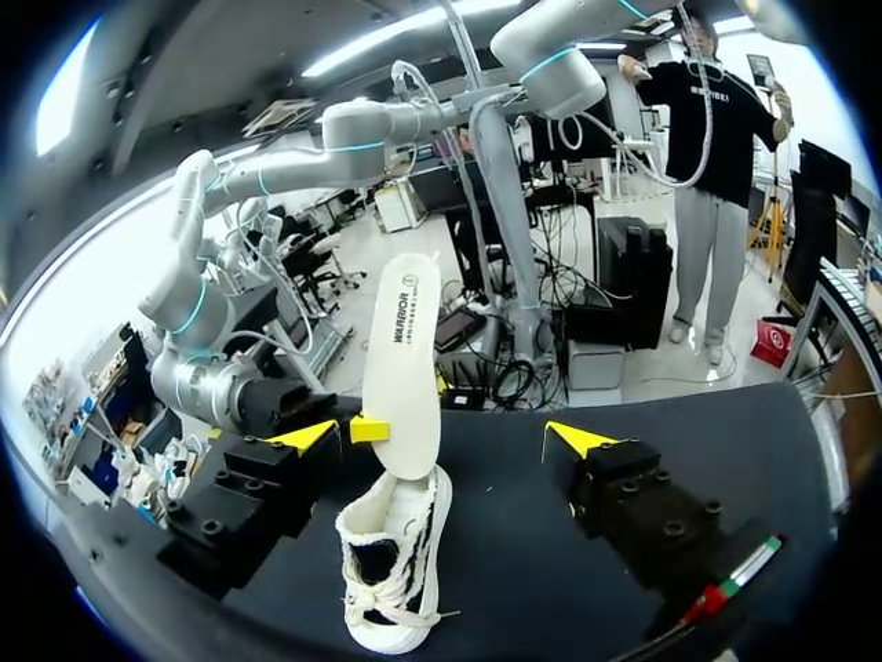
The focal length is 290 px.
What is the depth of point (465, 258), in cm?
150.1
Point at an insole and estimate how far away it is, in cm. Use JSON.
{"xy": [400, 396], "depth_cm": 29.0}
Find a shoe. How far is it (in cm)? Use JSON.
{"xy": [396, 504], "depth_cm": 30.1}
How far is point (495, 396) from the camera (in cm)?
120.0
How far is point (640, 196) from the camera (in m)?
3.04
